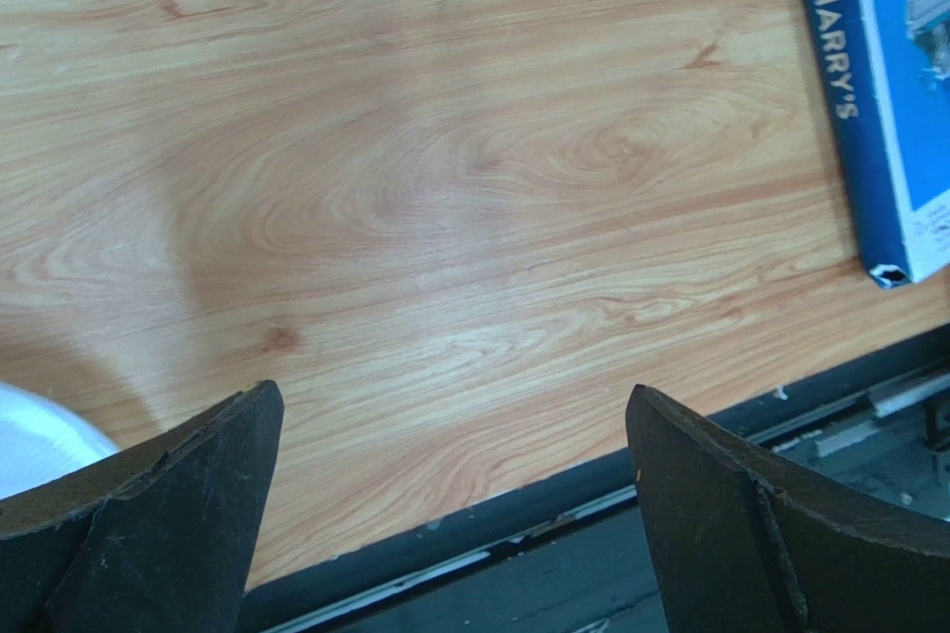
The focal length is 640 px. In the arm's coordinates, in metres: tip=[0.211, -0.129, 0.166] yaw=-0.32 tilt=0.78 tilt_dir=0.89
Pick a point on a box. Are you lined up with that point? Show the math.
Box: at (911, 18)
Going straight down, the gripper lands at: (342, 308)
Gap right in the image ≈ 0.302 m
Gap up in the image ≈ 0.152 m
Image right, in the arm's axes = (cos(yaw), sin(yaw)) = (cos(-0.32), sin(-0.32)) = (0.949, -0.315)
Image up, in the arm's axes = (-sin(yaw), cos(yaw)) = (0.315, 0.949)
Move = gap right * image right + gap up * image up = 0.302 * (0.949, -0.315) + 0.152 * (0.315, 0.949) = (0.334, 0.049) m
Goal = tip + move = (0.211, -0.129) + (0.334, 0.049) = (0.545, -0.080) m
Length of the move = sqrt(0.334^2 + 0.049^2) = 0.338 m
Lined up (within 0.02 m)? 0.338 >= 0.02, so no
